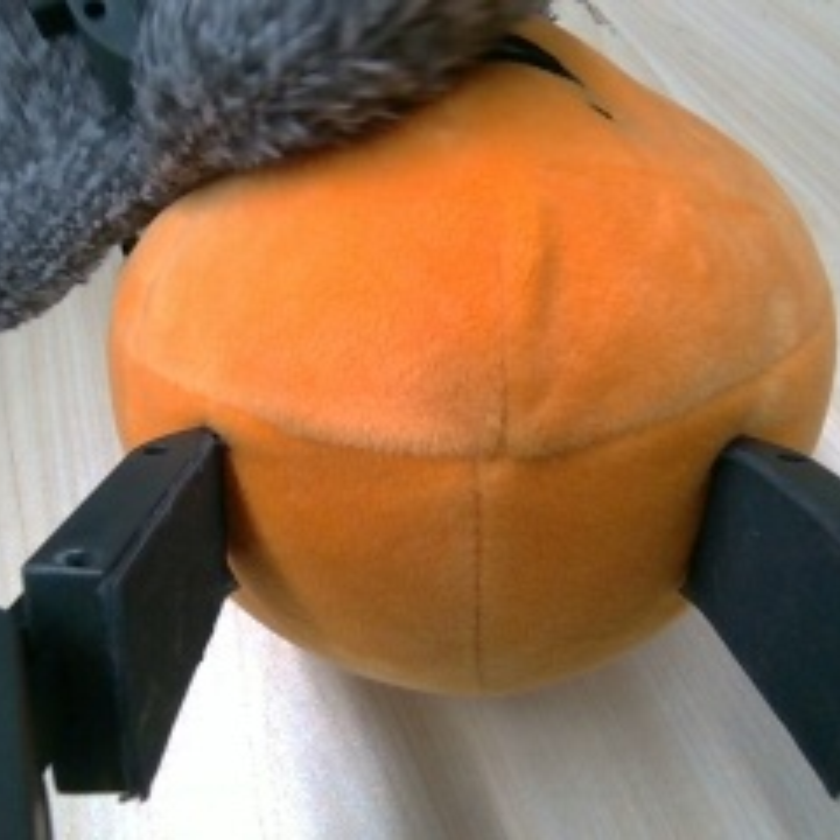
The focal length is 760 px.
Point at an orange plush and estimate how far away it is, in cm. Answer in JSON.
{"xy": [474, 316], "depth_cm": 7.9}
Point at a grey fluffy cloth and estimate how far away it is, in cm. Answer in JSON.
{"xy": [267, 78], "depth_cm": 9.4}
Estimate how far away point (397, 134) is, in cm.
8.4
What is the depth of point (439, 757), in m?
0.155
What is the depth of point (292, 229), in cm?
9.5
